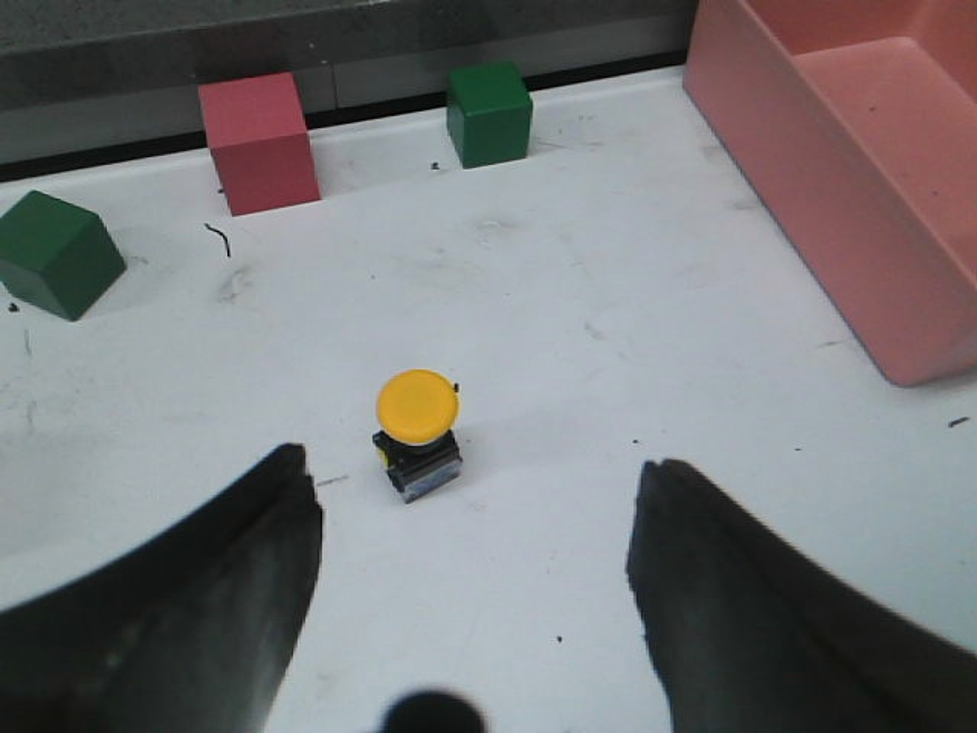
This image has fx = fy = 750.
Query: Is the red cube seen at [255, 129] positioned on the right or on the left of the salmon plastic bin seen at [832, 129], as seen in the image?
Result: Left.
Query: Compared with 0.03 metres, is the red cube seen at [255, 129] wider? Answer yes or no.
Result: Yes.
